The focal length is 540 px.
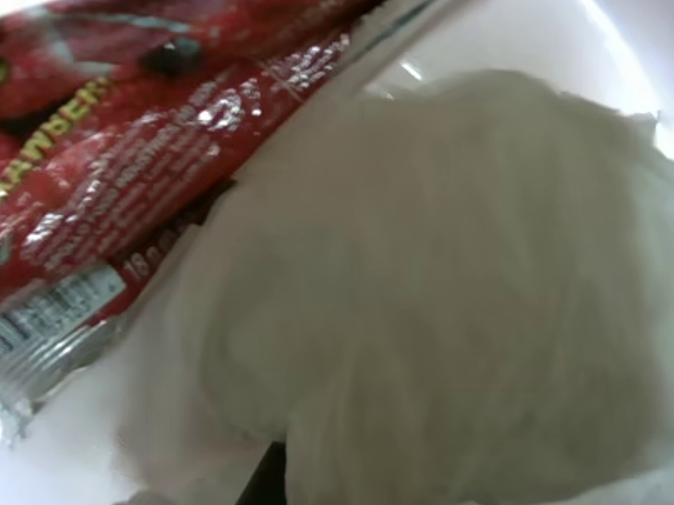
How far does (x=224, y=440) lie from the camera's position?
103 millimetres

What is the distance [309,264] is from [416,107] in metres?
0.037

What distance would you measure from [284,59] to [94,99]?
0.031 metres

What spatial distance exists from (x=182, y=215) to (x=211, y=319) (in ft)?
0.065

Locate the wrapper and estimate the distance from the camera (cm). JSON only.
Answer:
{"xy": [92, 162], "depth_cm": 8.3}

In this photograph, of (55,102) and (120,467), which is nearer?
(55,102)

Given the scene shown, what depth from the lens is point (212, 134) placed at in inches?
3.55

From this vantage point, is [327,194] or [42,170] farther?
[327,194]

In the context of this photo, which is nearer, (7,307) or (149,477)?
(7,307)

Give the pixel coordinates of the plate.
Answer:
(626, 37)

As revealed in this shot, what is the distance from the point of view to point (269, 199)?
10.1 cm

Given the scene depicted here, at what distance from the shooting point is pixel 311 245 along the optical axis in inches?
3.93

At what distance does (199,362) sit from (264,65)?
0.181 feet

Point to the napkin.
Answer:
[476,329]

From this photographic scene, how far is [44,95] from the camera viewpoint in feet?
0.262

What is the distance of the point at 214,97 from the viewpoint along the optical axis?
3.48 inches

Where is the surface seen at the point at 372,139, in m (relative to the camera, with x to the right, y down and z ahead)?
(0.007, -0.022, 0.104)

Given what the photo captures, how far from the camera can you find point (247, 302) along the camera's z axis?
0.100 meters

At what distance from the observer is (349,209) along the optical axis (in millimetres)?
101

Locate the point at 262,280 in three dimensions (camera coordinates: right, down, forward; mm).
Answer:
(-14, 5, 100)
